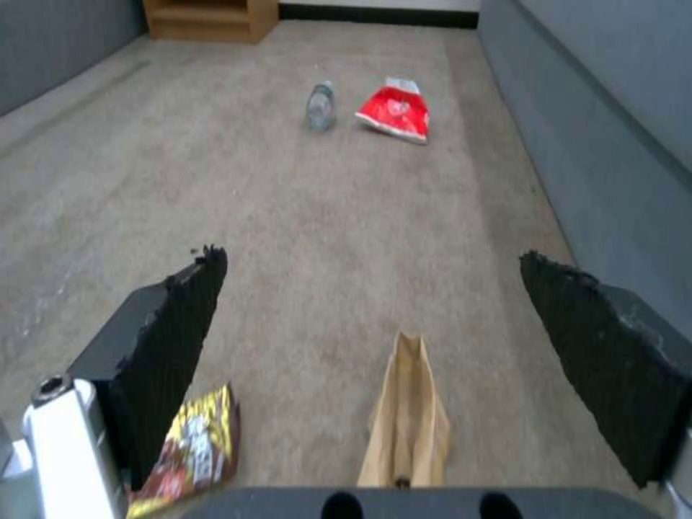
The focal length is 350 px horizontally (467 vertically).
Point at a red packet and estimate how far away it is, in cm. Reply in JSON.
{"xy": [397, 110], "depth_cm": 78.6}
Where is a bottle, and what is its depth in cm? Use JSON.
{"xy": [321, 110], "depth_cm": 77.8}
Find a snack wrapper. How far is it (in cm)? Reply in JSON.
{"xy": [198, 460], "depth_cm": 33.1}
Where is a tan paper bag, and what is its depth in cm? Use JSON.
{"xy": [407, 451], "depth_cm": 32.4}
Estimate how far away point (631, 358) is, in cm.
8.0
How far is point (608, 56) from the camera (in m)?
0.44
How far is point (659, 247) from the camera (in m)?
0.36
